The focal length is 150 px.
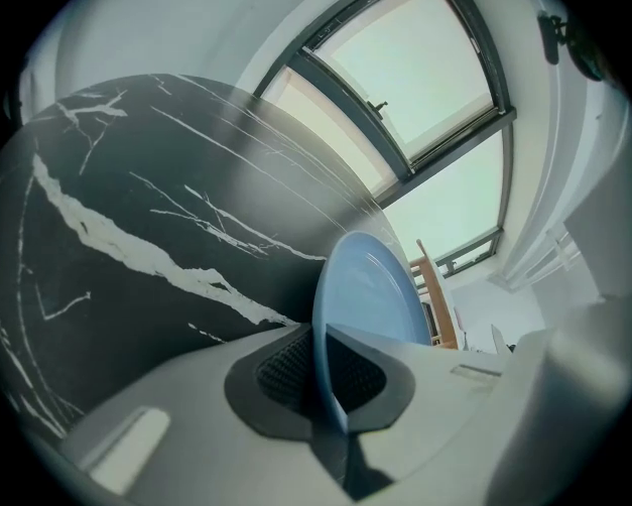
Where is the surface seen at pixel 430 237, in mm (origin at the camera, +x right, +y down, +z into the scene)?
(1223, -164, 1394)

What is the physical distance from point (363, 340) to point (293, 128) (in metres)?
0.450

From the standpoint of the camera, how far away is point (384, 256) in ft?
0.703

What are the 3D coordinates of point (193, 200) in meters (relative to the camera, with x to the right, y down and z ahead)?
(-0.092, -0.039, 0.091)

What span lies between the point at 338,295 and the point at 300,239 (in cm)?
6.7

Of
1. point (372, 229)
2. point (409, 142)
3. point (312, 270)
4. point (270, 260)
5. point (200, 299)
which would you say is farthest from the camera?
point (409, 142)

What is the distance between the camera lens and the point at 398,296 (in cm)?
22.2

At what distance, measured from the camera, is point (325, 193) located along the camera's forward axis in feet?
0.816

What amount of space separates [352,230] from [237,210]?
18.6cm

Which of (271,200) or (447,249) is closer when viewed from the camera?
(271,200)

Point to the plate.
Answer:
(374, 293)

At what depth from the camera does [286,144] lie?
244 millimetres

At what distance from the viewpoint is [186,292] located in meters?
0.069

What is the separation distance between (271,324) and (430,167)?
1094 millimetres

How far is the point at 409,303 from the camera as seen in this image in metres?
0.224

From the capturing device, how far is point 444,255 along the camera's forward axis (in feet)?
5.721

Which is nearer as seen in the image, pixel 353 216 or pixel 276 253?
pixel 276 253

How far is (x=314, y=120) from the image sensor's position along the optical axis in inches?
23.63
